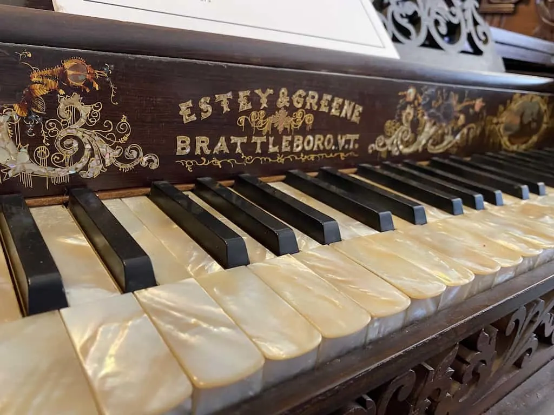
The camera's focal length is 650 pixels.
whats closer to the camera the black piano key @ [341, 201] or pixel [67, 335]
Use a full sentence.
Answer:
The black piano key @ [341, 201] and pixel [67, 335] differ in depth, and the closer of them is pixel [67, 335].
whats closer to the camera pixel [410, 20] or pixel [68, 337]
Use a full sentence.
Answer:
Pixel [410, 20] and pixel [68, 337] differ in depth, and the closer of them is pixel [68, 337].
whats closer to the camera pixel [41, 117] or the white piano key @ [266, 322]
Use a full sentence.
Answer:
Pixel [41, 117] and the white piano key @ [266, 322] differ in depth, and the closer of them is the white piano key @ [266, 322].
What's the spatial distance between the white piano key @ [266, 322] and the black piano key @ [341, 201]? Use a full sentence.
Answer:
Measured point to point, the white piano key @ [266, 322] and the black piano key @ [341, 201] are 117 millimeters apart.
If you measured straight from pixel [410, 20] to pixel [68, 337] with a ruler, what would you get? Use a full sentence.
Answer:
As the crow flies, pixel [410, 20] to pixel [68, 337] is 305 millimeters.
